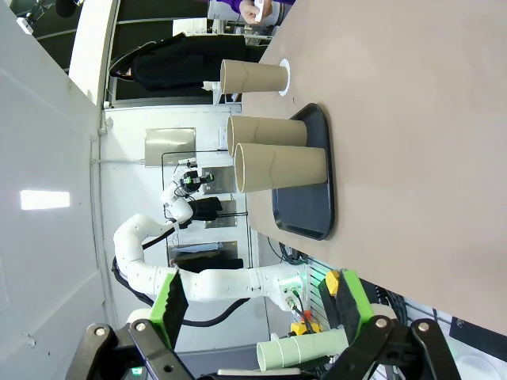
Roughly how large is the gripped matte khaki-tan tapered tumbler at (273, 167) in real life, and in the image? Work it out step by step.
Real size ≈ 16.7 cm
Endpoints: (234, 167), (325, 167)
Size in the image = 325 − 234 = 91 px
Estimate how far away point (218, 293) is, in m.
0.93
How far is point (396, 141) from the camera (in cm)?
32.3
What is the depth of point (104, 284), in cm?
377.0
